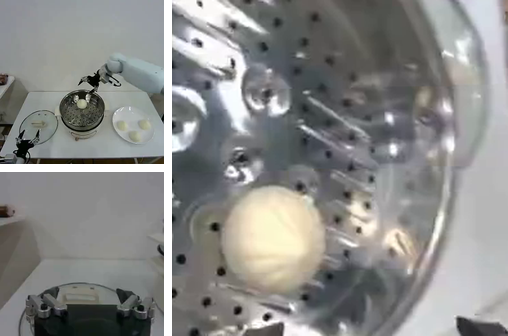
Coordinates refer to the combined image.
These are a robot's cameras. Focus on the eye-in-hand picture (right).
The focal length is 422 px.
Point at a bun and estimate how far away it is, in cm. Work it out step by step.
Position in the image: (271, 238)
Edge pixels: (227, 216), (322, 263)
Apparent size = sqrt((322 - 227)^2 + (263 - 216)^2) = 106 px
Physical size: about 7.1 cm
Distance = focal length * physical size / apparent size = 422 * 7.1 / 106 = 28.3 cm
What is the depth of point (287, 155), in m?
0.319
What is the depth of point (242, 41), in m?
0.290
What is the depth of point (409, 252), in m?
0.322
